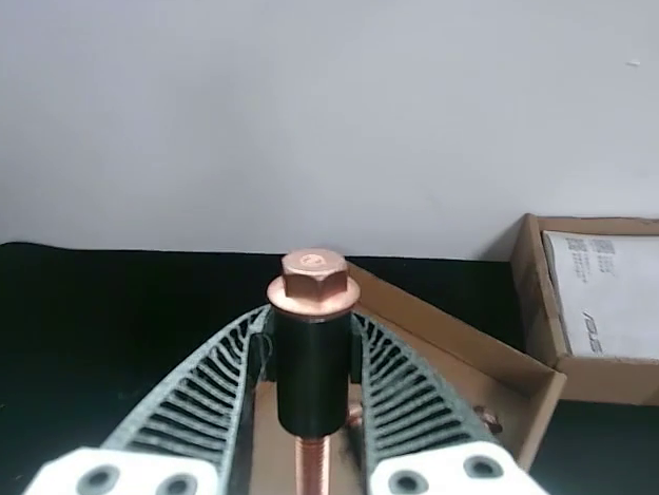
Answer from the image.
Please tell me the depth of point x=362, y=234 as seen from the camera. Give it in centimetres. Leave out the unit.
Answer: 37.7
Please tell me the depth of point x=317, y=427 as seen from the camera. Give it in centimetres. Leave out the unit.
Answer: 12.7
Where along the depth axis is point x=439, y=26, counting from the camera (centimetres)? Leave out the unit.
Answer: 25.3
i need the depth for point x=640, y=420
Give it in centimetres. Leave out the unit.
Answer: 29.0
